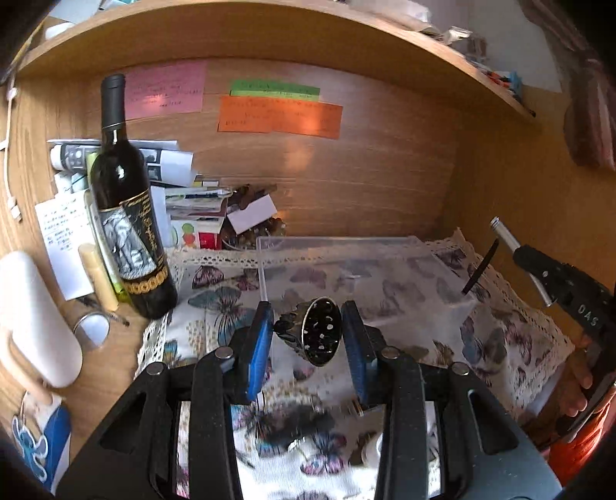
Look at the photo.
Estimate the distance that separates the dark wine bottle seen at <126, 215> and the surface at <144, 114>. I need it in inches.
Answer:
Roughly 8.7in.
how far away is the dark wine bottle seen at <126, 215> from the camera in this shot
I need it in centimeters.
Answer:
17.9cm or so.
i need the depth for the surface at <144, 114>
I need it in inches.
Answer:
10.5in or so.
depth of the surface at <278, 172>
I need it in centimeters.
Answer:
Approximately 39.3cm.
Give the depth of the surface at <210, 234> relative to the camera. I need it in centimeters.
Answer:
Close to 30.5cm.
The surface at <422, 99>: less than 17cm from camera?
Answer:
no
